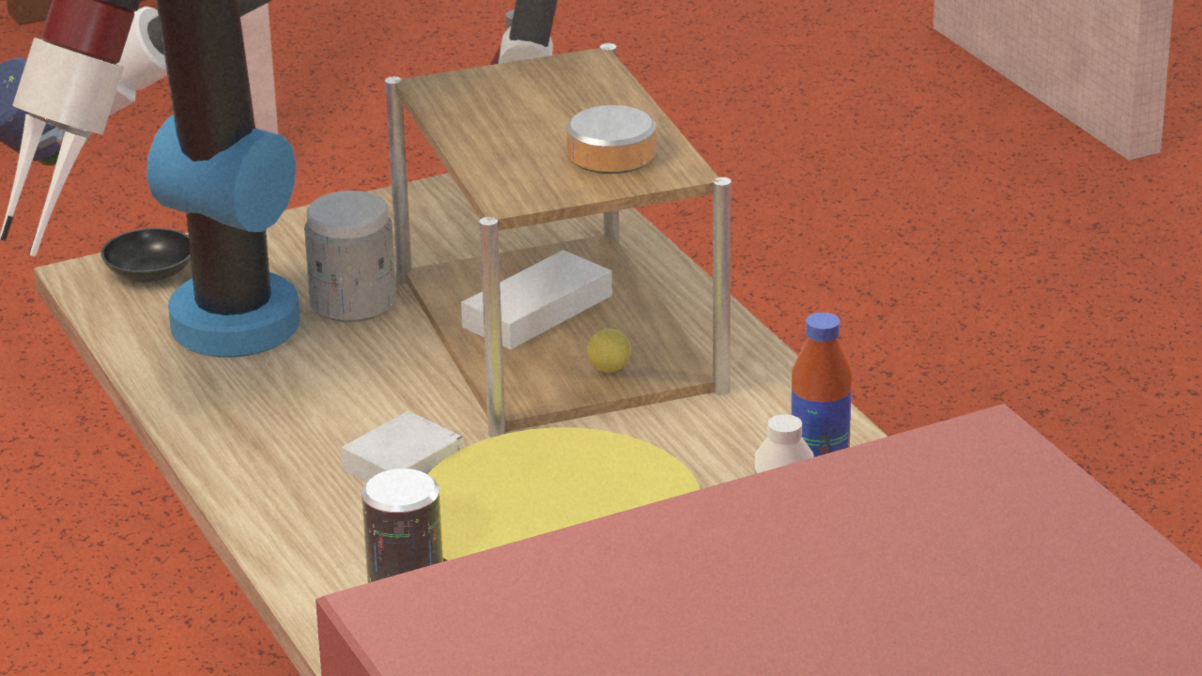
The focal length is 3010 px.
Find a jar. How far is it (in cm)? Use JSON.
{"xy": [350, 256], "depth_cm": 301.8}
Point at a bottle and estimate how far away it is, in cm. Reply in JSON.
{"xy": [823, 387], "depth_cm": 270.3}
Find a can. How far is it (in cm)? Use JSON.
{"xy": [401, 523], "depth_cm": 254.0}
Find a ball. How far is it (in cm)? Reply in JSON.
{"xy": [608, 350], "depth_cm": 291.4}
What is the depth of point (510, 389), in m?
2.917
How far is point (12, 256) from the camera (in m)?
4.543
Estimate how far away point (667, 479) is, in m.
2.770
